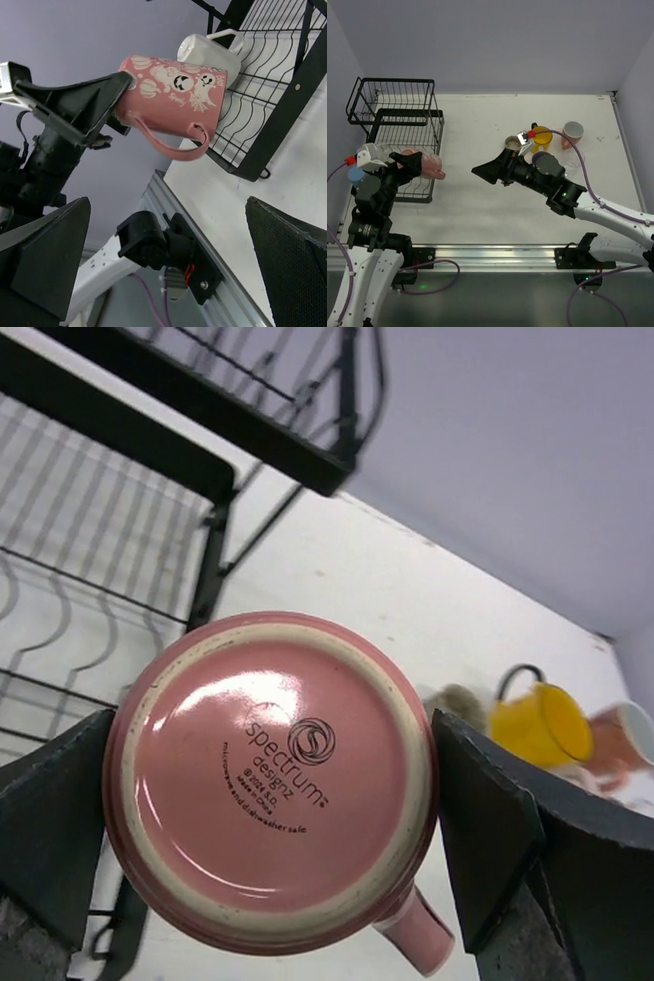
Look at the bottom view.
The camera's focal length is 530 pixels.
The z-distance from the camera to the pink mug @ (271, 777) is 11.8 cm.
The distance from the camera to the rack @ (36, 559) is 38.2 cm.
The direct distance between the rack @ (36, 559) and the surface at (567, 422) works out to 59.8 cm.
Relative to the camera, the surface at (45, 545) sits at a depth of 39.2 cm.
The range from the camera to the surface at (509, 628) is 77.5 cm.
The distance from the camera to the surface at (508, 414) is 63.1 cm.
